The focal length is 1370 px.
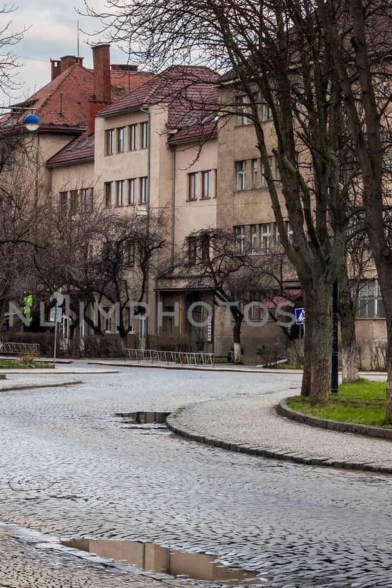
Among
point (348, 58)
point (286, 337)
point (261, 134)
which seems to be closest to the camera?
point (348, 58)

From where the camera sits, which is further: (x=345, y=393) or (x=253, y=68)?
(x=345, y=393)

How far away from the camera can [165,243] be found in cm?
7729

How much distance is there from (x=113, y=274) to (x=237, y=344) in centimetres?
880

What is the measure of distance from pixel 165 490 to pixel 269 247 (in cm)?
5523

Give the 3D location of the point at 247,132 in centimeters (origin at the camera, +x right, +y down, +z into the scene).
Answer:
(265, -838, 7136)

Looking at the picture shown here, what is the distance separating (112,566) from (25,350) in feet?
207

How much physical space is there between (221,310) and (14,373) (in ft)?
88.2

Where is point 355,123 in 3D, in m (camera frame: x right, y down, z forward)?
(2.69, -2.89, 23.43)

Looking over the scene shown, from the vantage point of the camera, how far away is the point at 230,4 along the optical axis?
25.8 meters

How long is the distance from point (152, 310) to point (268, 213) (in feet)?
39.7

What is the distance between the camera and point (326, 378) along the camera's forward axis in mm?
27533

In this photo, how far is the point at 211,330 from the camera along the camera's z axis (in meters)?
73.5

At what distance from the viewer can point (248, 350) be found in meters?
70.2

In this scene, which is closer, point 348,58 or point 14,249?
point 348,58

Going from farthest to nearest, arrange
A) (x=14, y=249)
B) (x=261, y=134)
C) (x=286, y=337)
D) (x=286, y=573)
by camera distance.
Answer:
(x=286, y=337) → (x=14, y=249) → (x=261, y=134) → (x=286, y=573)

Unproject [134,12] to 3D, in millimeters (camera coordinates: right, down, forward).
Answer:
(-1135, -5173, 25226)

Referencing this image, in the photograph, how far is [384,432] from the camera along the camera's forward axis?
21740 mm

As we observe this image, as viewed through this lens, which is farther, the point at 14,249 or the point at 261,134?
the point at 14,249

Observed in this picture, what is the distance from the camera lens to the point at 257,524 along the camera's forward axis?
11.9 m

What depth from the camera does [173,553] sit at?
34.3ft

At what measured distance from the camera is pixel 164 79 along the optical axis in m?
28.4

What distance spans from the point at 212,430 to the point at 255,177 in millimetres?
50330
